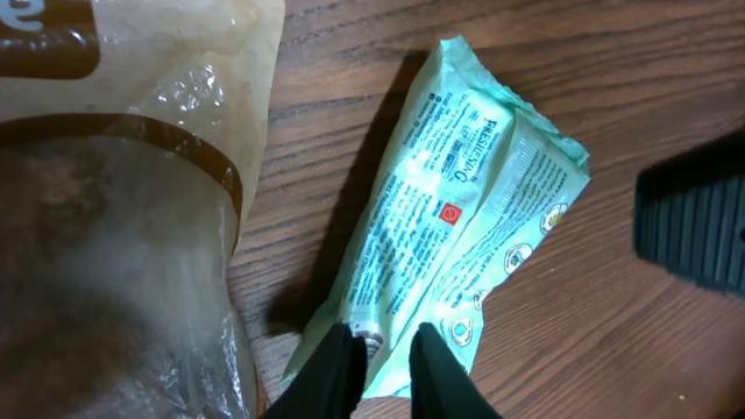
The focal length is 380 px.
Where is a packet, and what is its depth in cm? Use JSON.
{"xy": [466, 221], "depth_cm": 11.3}
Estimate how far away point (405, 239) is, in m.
0.111
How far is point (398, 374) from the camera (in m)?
0.120
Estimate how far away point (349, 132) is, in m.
0.128
